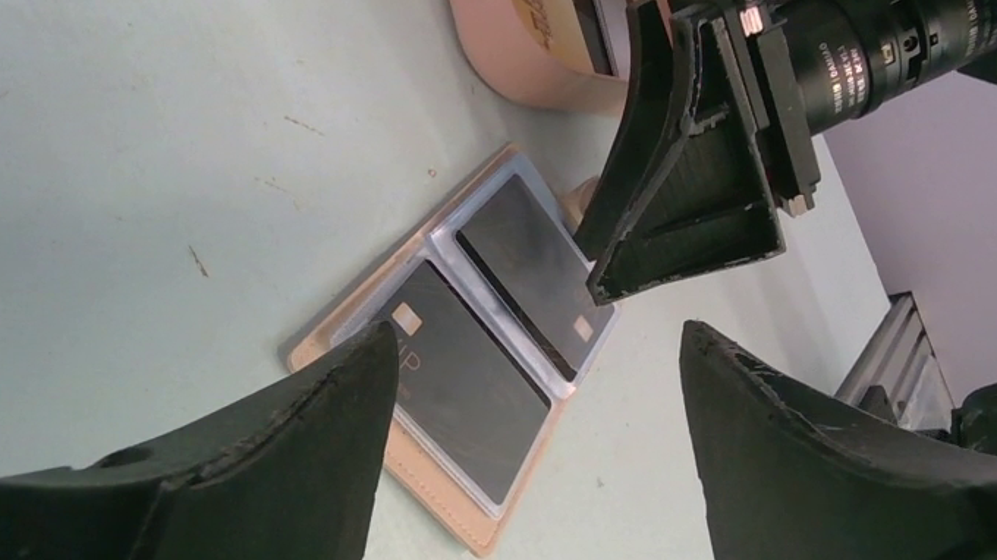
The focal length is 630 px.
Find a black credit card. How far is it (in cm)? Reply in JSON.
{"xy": [474, 400], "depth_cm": 24.4}
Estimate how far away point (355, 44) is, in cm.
26.3
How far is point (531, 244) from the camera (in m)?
0.290
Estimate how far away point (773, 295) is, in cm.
47.7
